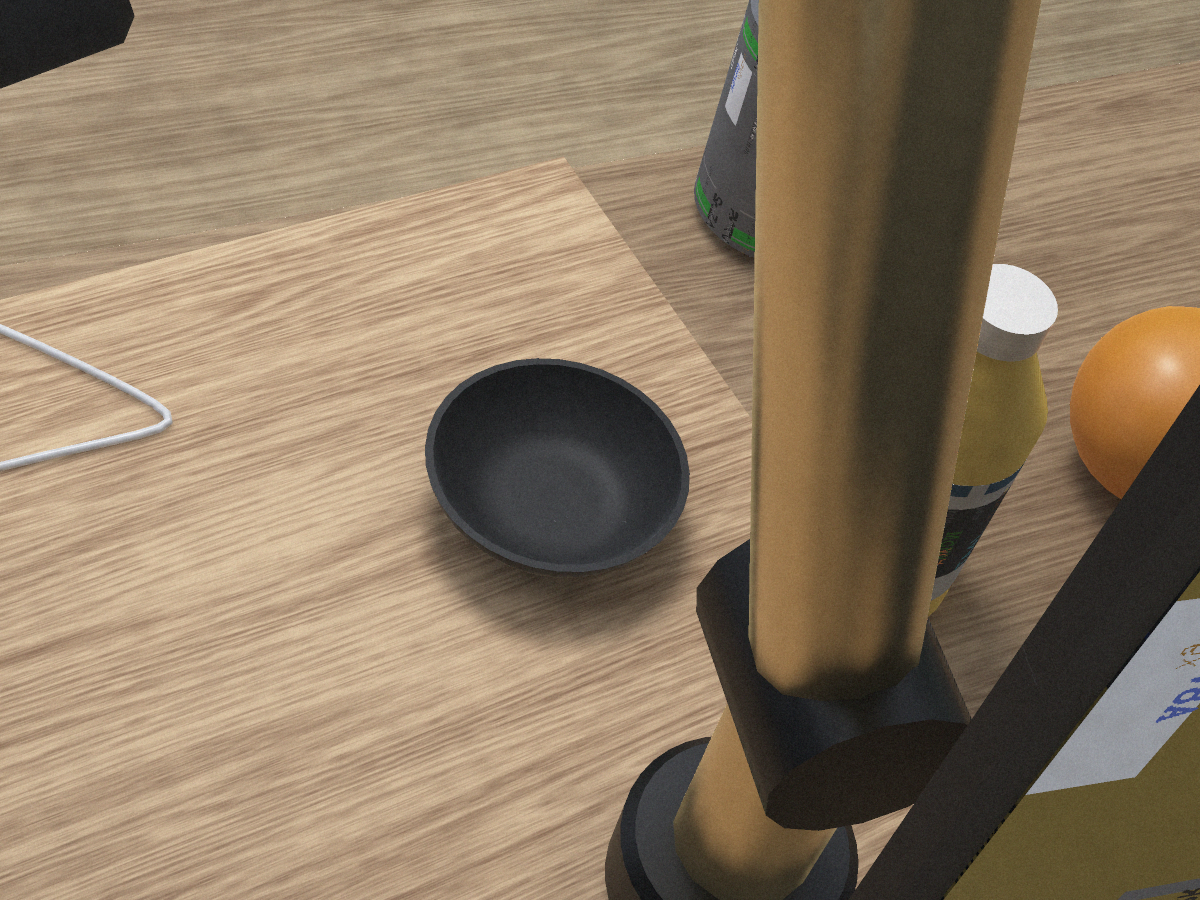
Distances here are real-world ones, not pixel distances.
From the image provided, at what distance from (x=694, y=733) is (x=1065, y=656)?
0.396m

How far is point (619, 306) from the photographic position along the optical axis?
73.6 centimetres

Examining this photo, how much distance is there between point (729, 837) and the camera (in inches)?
20.36

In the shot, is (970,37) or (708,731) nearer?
(970,37)

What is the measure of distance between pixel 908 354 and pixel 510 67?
1.564m

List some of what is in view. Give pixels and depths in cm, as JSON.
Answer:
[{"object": "bowl", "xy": [556, 467], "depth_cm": 67.3}]

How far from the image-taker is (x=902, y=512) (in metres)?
0.375

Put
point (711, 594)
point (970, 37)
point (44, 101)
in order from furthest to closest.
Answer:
point (44, 101), point (711, 594), point (970, 37)

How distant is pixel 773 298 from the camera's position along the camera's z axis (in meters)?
0.333

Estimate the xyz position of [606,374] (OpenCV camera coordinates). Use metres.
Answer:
(0.002, -0.029, 0.676)

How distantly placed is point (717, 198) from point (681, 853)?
310mm

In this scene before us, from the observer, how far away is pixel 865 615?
1.338 feet

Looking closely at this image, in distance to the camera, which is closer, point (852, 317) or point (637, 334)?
point (852, 317)

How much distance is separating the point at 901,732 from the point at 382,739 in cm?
21.4

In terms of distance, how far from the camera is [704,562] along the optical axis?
663 mm

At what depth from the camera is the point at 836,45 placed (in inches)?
10.65

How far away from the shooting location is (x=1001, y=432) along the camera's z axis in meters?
0.577

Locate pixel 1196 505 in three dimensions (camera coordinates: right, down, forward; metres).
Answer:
(0.068, 0.006, 0.202)
